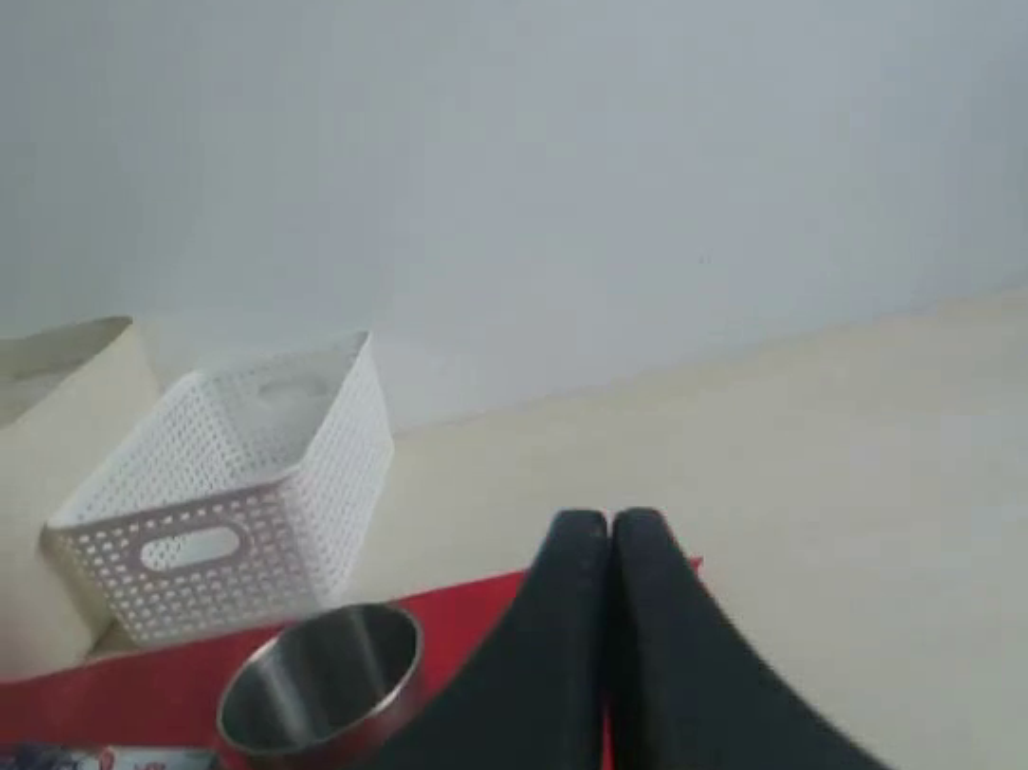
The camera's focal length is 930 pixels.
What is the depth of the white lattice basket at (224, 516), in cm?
55.0
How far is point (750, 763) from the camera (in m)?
0.066
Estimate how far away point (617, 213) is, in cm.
67.2
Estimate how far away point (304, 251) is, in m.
0.674
